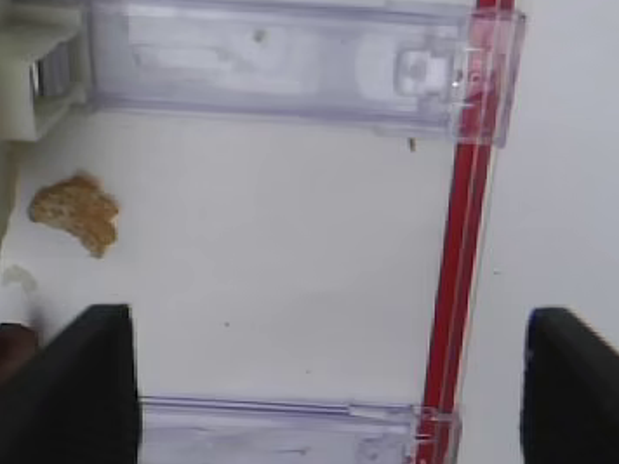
Of the surface at (x=545, y=454) and the surface at (x=437, y=115), the one farther from the camera is the surface at (x=437, y=115).
The surface at (x=108, y=317) is at a depth of 11.4 cm.
In this image, the depth of the surface at (x=232, y=108) is roughly 23.8 cm.
The camera sees the surface at (x=383, y=423) at a depth of 29.0 cm.
The distance between the camera and the surface at (x=287, y=89) comes out to 23.4 cm.
The camera depth at the surface at (x=366, y=226) is 25.5 cm.
